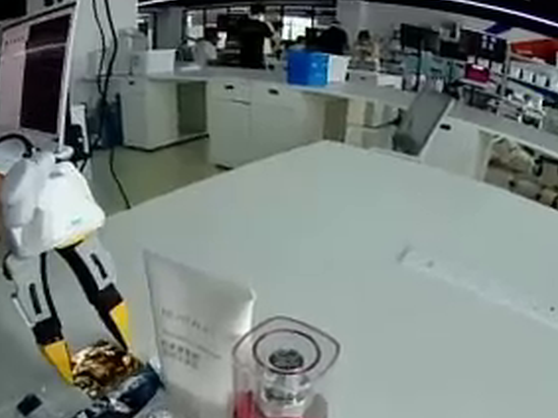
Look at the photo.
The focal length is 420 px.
[request] depth of the surface at (107, 273) relative to the surface at (271, 383), how much more
a) 72 cm
b) 11 cm
c) 39 cm
d) 21 cm
[reply] d
[request] what is distance of the surface at (119, 359) to the camera
a) 66 cm
b) 19 cm
c) 35 cm
d) 122 cm
[reply] c
[request] Identify the one closer to the camera: the surface at (239, 160) or the surface at (497, 401).
a) the surface at (497, 401)
b) the surface at (239, 160)
[reply] a
[request] depth from camera for the surface at (529, 324)
a) 25 cm
b) 45 cm
c) 80 cm
[reply] b
[request] Give me the range from the camera to the surface at (318, 58).
a) 274 cm
b) 159 cm
c) 92 cm
[reply] a
[request] Please estimate how far the surface at (529, 324) lies from the surface at (119, 359).
a) 49 cm
b) 347 cm
c) 94 cm
d) 180 cm
[reply] a
